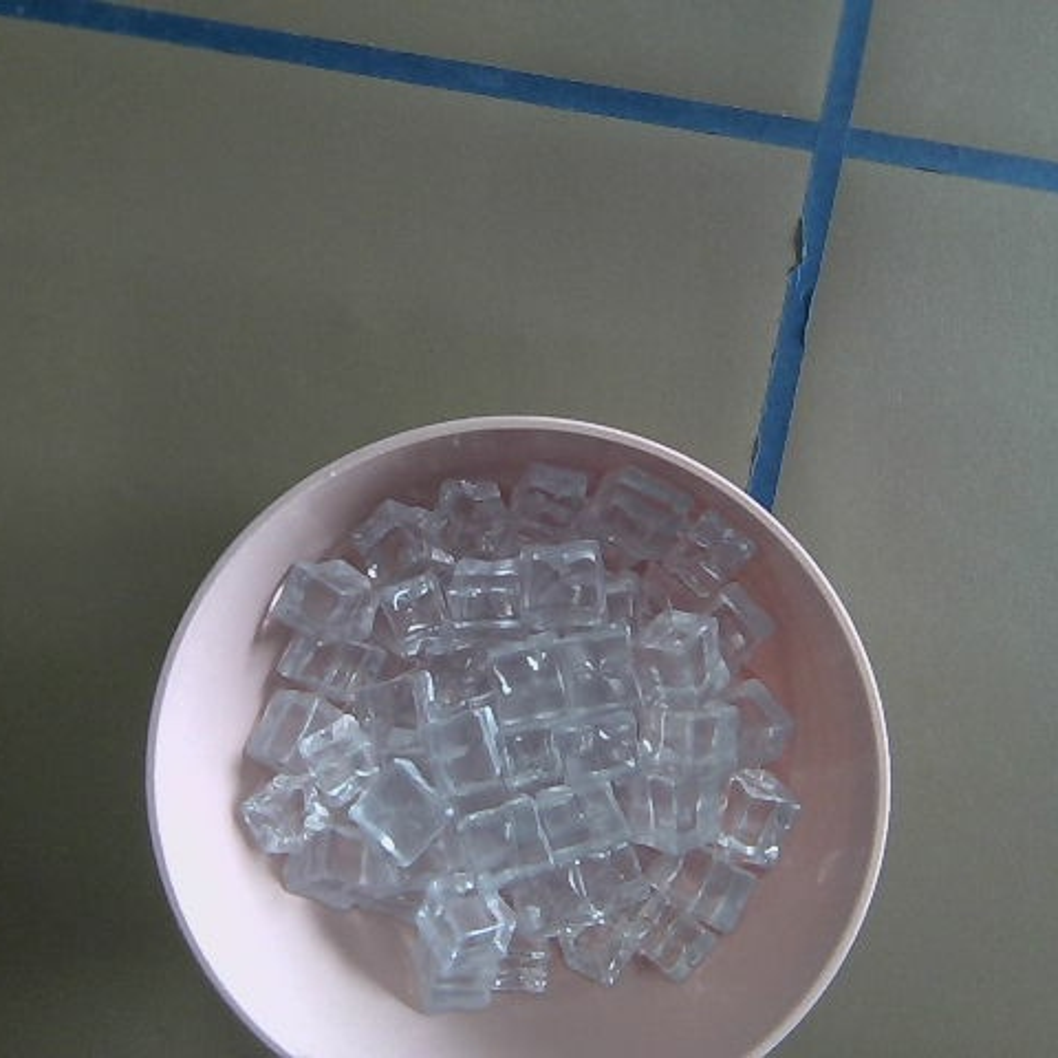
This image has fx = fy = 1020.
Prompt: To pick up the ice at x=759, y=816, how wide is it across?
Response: 2.1 cm

